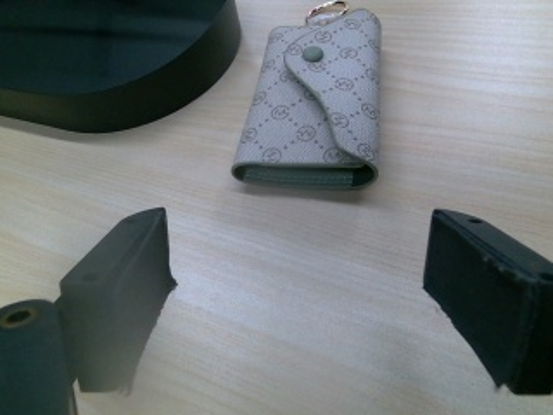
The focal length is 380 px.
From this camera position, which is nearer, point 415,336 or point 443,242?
point 443,242

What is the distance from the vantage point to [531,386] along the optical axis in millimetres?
69

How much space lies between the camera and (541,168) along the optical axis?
0.166m

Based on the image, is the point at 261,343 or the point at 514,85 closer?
the point at 261,343

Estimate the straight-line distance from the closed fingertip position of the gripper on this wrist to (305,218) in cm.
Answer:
5.6

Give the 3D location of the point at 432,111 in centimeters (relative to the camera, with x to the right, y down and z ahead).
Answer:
(7.8, -4.8, 19.1)

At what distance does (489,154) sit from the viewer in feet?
0.567

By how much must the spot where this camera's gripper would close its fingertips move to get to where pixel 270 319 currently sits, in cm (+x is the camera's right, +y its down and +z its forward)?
(-0.7, 3.7, 3.3)

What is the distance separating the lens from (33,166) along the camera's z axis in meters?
0.210

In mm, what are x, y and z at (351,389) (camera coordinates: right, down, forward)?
(26, 63, 130)

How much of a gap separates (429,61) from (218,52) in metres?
0.120

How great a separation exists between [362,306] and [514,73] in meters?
0.150

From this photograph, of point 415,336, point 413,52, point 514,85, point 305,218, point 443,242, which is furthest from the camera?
point 413,52

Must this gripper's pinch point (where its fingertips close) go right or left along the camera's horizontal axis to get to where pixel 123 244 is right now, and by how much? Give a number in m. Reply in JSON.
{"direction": "left", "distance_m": 0.037}

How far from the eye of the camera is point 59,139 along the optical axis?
219mm

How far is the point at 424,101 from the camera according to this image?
0.196 m

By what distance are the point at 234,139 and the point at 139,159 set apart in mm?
53

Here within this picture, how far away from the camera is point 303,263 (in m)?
0.156

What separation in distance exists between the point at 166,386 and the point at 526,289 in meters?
0.122

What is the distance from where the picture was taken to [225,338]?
145 mm

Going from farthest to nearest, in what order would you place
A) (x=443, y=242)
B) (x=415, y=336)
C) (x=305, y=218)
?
(x=305, y=218) → (x=415, y=336) → (x=443, y=242)

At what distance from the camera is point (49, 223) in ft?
0.611

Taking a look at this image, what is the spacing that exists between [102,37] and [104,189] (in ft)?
0.469

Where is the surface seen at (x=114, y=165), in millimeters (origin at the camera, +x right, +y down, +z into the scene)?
(-88, -23, 201)

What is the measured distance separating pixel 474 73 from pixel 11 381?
228mm

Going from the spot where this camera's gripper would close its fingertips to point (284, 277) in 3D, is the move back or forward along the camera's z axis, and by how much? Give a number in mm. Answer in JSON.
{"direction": "forward", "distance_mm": 42}

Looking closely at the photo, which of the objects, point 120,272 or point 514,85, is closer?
point 120,272
